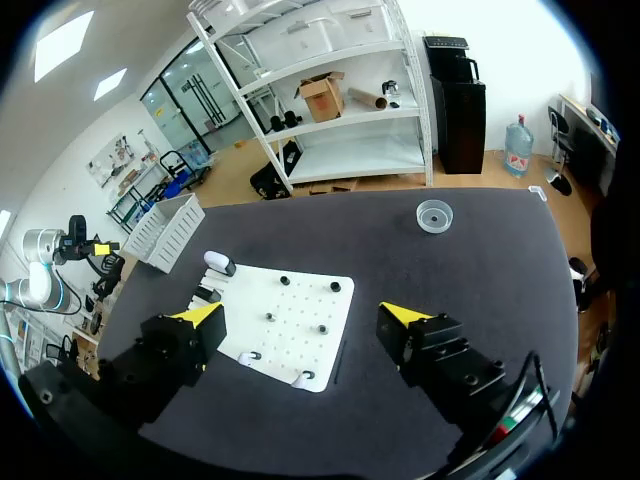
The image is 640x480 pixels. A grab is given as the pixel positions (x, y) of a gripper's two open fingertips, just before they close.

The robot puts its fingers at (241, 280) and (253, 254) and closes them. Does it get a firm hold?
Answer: No

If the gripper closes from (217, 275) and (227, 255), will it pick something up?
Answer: Yes

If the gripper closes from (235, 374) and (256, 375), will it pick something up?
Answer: No

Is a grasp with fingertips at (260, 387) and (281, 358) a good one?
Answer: No

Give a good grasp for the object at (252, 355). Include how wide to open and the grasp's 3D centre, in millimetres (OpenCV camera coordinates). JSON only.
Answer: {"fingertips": [[236, 357], [271, 362]], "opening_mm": 58, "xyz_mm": [-73, 170, 241]}

